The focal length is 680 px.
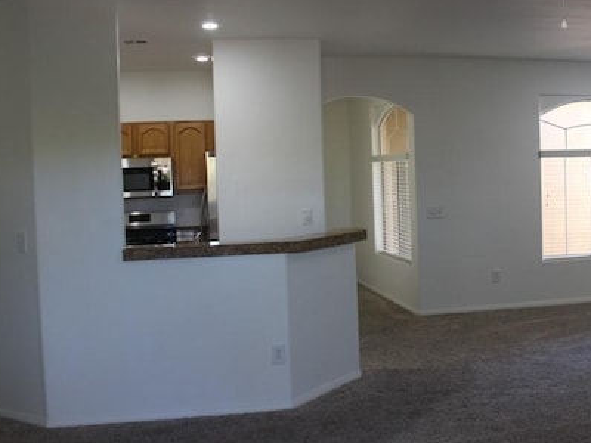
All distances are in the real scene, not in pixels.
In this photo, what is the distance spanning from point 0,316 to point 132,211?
2.82 metres

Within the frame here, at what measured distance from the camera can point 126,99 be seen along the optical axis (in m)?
6.73

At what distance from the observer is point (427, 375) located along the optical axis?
473 centimetres

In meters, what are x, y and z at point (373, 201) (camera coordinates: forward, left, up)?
(8.11, -0.93, 0.24)

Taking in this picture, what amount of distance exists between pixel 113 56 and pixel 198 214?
10.5ft

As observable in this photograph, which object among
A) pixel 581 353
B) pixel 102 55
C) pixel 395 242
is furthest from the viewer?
pixel 395 242

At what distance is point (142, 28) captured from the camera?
491 cm

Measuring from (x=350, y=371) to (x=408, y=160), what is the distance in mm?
2745

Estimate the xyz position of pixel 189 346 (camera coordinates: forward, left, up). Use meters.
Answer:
(4.15, 0.63, -0.74)

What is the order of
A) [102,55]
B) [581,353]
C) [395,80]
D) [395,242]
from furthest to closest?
[395,242]
[395,80]
[581,353]
[102,55]

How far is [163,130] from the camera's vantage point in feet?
22.1

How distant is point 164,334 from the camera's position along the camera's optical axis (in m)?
4.14

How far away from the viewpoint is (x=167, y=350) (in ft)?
13.6

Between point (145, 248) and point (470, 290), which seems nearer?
point (145, 248)

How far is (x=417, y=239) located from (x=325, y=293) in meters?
2.37

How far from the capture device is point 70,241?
4.06 meters

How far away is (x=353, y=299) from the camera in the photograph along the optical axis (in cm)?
471

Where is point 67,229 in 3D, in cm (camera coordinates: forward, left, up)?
(406, 132, -5)

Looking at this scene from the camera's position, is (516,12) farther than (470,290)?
No

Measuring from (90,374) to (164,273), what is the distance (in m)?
0.72

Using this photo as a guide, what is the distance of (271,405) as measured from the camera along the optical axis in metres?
4.20

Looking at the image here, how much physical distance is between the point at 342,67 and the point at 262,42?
3.65ft
